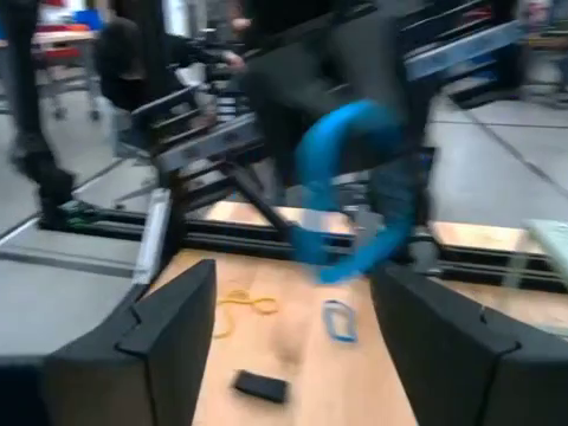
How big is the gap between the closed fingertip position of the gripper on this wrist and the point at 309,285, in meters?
0.471

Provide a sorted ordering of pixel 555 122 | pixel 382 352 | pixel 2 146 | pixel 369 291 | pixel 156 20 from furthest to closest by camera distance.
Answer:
pixel 555 122 → pixel 2 146 → pixel 369 291 → pixel 156 20 → pixel 382 352

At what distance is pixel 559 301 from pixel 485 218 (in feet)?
7.184

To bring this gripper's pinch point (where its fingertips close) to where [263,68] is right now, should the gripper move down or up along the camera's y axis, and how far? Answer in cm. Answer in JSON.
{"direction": "up", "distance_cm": 7.8}

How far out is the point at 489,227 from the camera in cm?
73.0

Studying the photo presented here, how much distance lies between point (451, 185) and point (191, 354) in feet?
10.527

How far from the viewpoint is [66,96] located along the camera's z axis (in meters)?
4.560

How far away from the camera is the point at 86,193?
2757mm

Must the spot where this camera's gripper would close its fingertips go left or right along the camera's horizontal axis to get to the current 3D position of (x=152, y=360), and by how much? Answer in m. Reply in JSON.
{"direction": "left", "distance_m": 0.025}

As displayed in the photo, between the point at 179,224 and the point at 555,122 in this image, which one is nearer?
the point at 179,224

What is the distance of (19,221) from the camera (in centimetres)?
236.0

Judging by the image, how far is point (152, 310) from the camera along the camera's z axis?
0.231 ft

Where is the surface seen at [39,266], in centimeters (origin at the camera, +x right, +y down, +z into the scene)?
(-128.5, 28.3, 194.1)

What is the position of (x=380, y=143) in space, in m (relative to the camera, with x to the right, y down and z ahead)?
(0.029, -0.021, 0.118)

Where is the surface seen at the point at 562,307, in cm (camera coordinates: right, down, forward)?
(38.0, 12.9, 54.4)

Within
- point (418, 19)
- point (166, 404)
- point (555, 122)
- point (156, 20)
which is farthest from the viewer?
point (555, 122)

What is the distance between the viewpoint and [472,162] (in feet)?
11.354

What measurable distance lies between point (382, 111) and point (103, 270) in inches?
82.23

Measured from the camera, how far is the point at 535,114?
4717 mm

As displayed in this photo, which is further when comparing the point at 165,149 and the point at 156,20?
the point at 156,20

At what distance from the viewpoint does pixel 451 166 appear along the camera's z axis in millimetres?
3369

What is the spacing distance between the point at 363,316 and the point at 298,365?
0.121 metres

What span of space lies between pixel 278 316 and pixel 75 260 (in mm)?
1874

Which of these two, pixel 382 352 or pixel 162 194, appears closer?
pixel 382 352

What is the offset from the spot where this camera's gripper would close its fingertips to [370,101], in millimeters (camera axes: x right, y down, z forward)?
(24, -54, 16)

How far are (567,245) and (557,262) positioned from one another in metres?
0.030

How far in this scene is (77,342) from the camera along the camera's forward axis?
0.195ft
